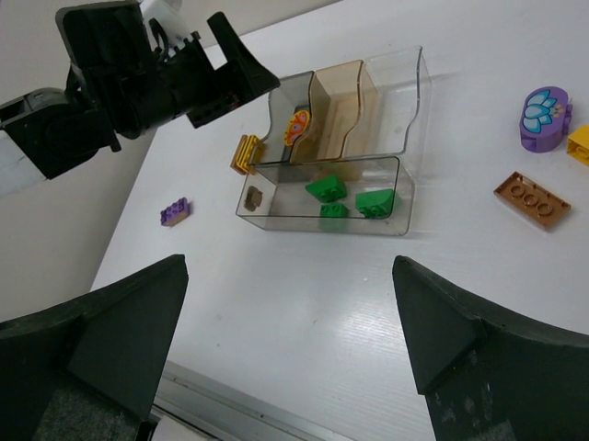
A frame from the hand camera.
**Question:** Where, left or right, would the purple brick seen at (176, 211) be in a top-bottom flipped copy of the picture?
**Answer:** left

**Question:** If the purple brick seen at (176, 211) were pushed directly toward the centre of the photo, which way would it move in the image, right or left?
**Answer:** right

